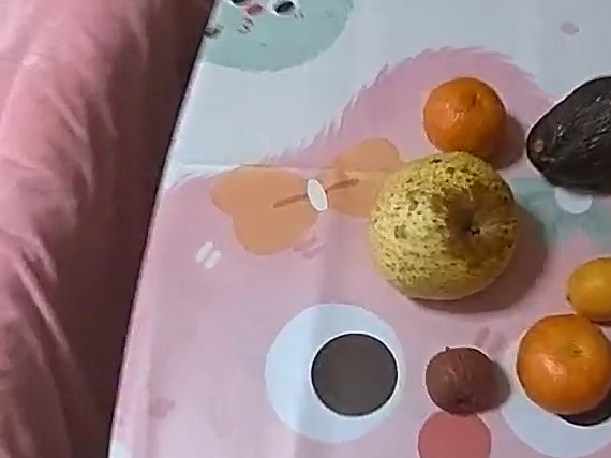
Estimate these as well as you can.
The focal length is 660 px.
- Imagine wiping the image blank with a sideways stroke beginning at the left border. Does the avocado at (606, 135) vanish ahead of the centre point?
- no
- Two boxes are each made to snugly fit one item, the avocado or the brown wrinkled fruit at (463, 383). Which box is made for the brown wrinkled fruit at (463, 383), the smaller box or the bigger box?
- the smaller box
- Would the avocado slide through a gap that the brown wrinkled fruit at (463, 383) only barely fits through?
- no
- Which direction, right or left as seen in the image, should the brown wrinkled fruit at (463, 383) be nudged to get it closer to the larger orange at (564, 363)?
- right
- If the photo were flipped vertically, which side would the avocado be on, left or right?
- right
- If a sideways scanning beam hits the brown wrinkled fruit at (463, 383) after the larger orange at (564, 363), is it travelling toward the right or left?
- left
